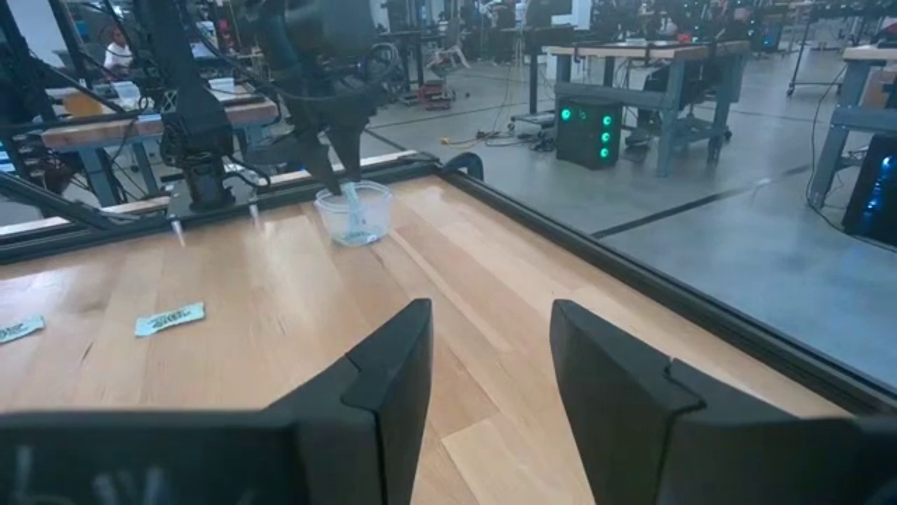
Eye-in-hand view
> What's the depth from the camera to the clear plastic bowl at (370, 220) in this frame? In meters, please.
Close to 0.564 m.
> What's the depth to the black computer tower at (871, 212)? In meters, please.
About 2.245 m from the camera.
